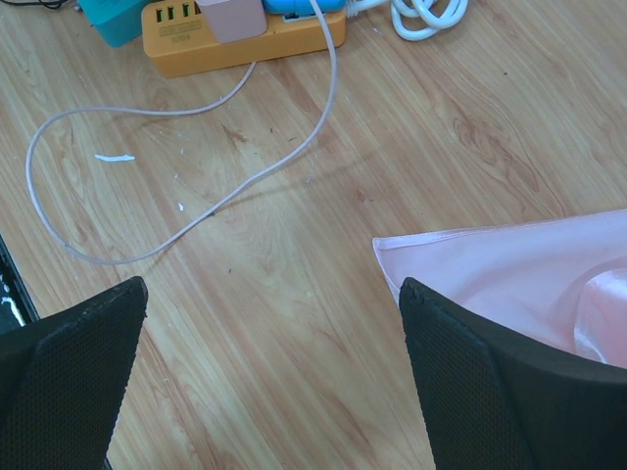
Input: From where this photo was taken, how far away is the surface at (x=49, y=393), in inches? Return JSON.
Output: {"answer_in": 3.4}
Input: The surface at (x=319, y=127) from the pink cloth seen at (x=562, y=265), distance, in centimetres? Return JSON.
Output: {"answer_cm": 20.7}
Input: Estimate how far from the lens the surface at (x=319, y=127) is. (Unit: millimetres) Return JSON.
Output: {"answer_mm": 338}
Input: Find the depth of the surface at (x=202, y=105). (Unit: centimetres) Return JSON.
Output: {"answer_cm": 34.2}
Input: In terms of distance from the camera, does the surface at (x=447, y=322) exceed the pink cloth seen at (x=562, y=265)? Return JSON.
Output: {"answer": false}
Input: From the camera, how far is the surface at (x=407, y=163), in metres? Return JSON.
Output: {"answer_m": 0.333}
